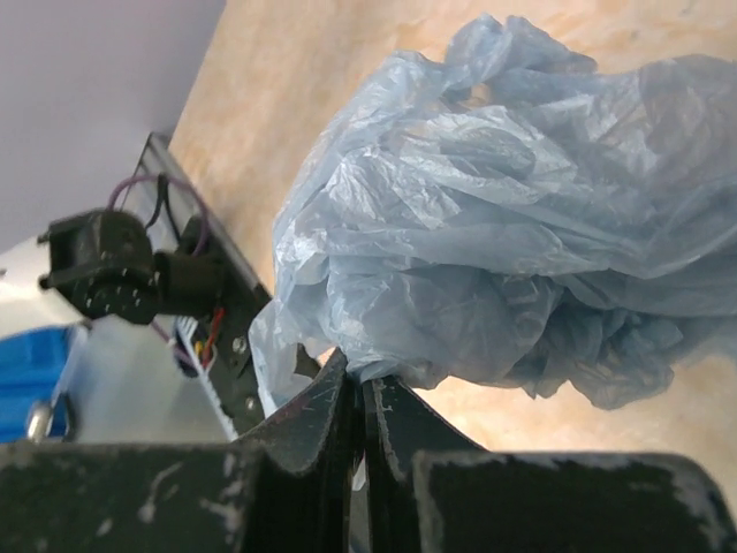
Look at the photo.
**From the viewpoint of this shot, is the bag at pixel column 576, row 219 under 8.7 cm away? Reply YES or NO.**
NO

